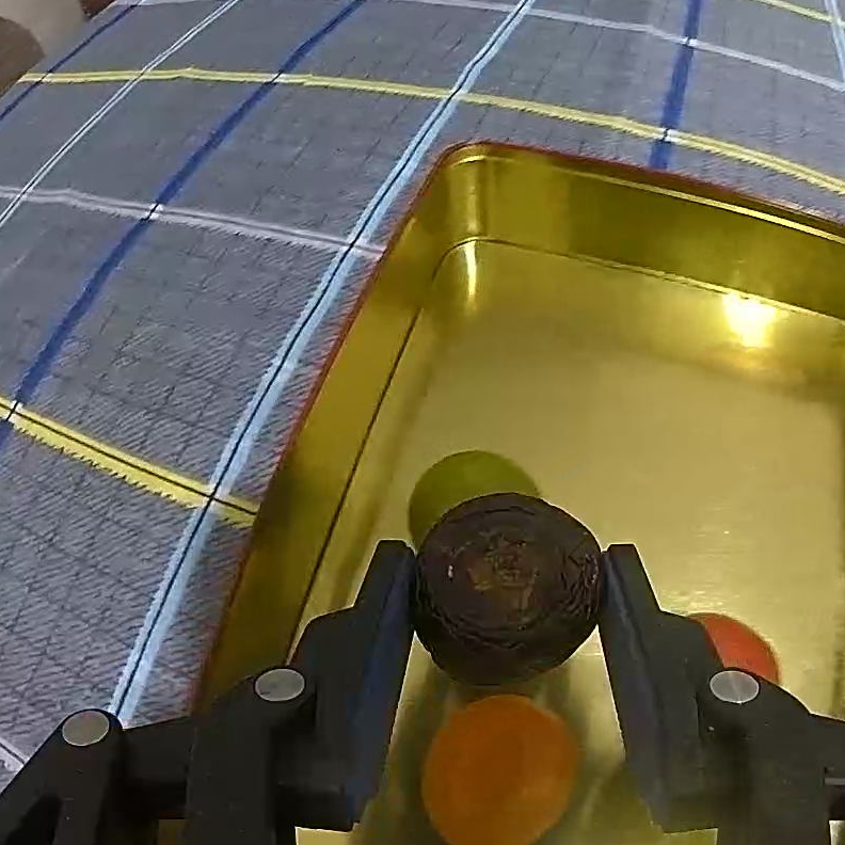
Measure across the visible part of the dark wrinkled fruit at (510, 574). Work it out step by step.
Actual size ~ 3.6 cm
Endpoints: (492, 686), (523, 495)
Size in the image = sqrt((523 - 492)**2 + (686 - 495)**2) = 193 px
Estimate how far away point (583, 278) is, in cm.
23.0
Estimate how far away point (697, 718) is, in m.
0.072
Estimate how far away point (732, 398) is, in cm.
20.8
